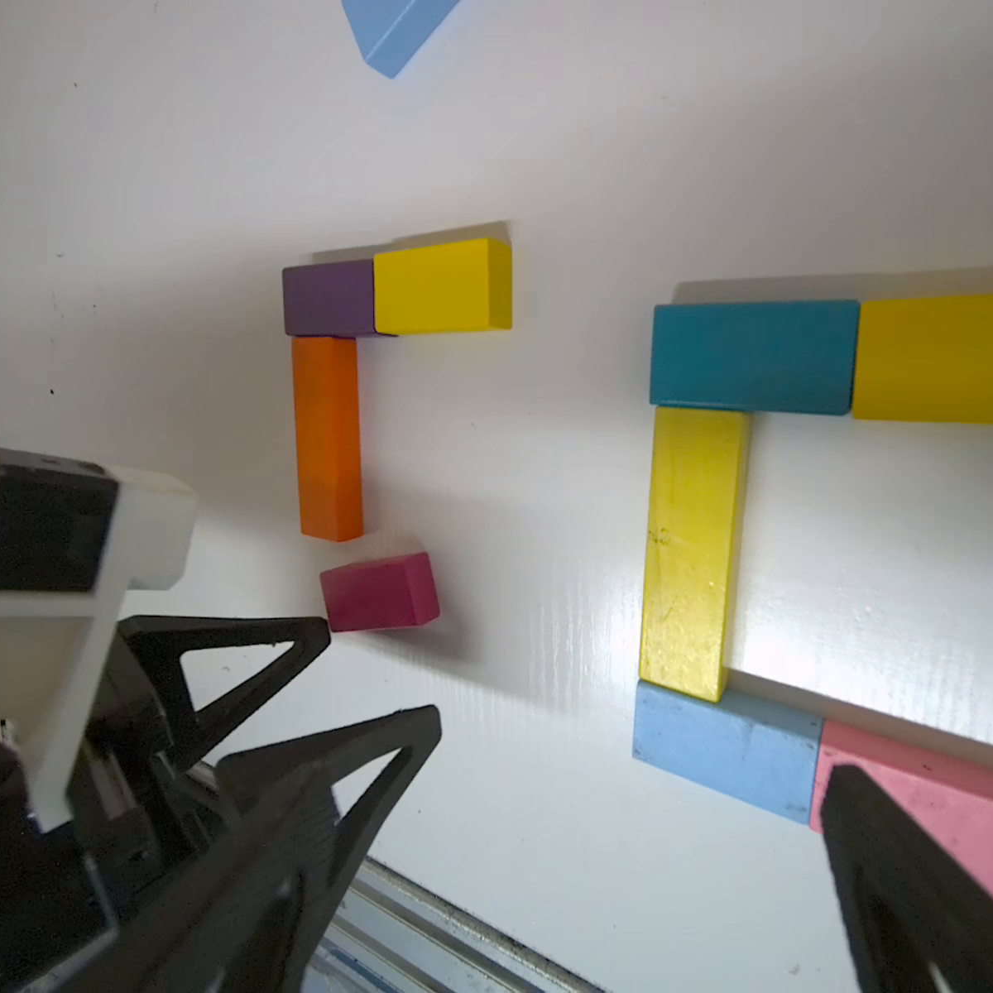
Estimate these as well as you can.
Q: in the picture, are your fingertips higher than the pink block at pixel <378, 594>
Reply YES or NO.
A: NO.
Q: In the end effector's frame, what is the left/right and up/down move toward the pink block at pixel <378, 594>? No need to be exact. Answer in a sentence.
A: Aligning the claw with the pink block at pixel <378, 594> in the gripper's own frame takes 9 centimetres left and 6 centimetres down.
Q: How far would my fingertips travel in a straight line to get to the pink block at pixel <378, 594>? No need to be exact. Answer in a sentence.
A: I estimate 18 centimetres.
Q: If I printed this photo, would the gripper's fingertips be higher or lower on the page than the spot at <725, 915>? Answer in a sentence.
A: The gripper's fingertips are higher in the photo.
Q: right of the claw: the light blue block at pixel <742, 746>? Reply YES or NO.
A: YES
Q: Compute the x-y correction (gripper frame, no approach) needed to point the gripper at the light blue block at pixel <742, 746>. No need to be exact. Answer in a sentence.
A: The gripper should go 5 centimetres right and 6 centimetres down.
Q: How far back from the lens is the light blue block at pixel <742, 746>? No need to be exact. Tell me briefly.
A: Roughly 18 centimetres.
